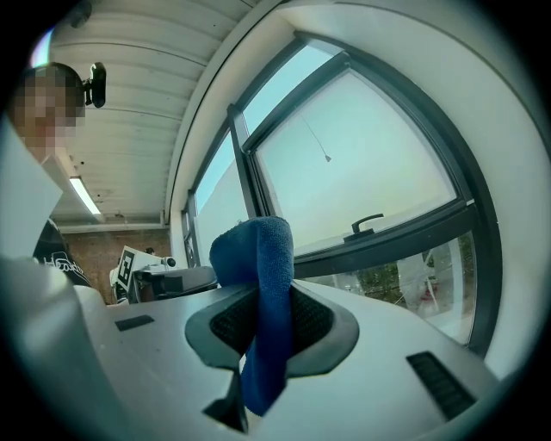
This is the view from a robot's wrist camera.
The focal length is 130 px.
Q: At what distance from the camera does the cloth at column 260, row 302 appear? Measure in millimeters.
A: Depth: 89 millimeters.
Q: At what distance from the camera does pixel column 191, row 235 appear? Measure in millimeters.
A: Depth: 1986 millimeters.
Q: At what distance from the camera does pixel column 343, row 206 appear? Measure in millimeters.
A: Depth: 491 millimeters.
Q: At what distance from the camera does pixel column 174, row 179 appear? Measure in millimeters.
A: Depth: 1857 millimeters.
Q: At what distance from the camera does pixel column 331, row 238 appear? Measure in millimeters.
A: Depth: 526 millimeters.
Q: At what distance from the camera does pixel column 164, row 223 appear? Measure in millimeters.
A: Depth: 3035 millimeters.
